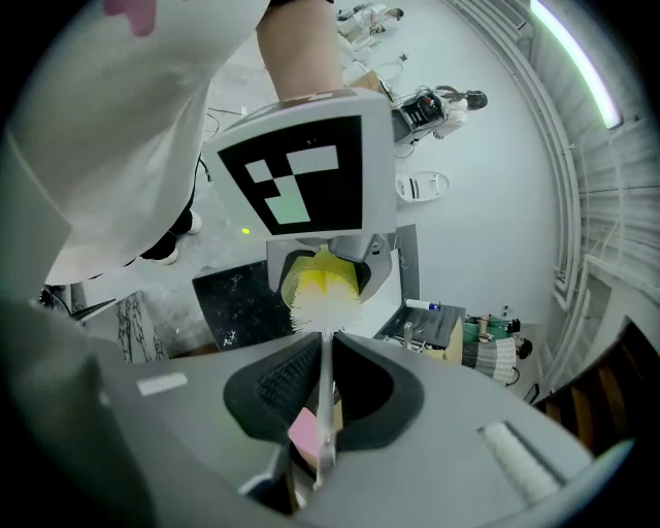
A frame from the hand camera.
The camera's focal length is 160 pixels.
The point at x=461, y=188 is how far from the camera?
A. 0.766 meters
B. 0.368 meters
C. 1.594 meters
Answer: C
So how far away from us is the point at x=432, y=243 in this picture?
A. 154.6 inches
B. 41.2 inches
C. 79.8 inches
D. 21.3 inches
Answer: C
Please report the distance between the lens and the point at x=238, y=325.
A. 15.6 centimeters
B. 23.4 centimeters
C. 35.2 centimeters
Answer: B
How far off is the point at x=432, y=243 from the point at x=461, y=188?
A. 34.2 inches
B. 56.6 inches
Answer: A
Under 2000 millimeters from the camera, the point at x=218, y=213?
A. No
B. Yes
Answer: B
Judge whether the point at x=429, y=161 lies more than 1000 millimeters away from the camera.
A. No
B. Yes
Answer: B
